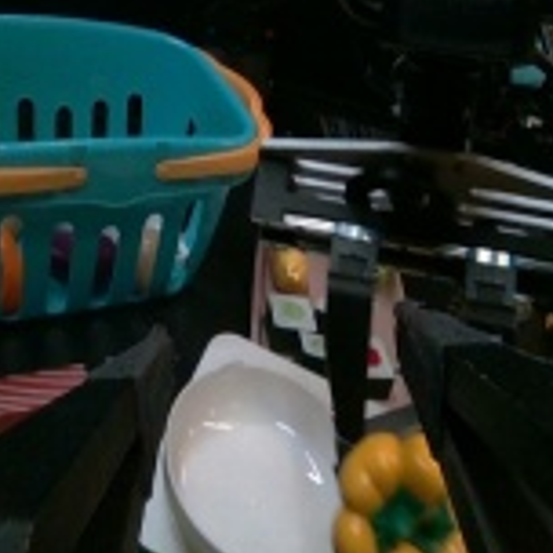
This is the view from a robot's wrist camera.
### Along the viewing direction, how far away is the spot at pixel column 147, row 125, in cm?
roughly 48.3 cm

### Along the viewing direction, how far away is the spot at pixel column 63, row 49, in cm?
roughly 43.3 cm

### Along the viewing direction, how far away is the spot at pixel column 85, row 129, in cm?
roughly 46.2 cm

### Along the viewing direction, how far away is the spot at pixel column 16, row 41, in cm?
roughly 41.4 cm

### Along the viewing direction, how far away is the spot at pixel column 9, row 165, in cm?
roughly 30.1 cm

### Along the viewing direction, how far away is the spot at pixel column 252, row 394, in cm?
roughly 34.5 cm

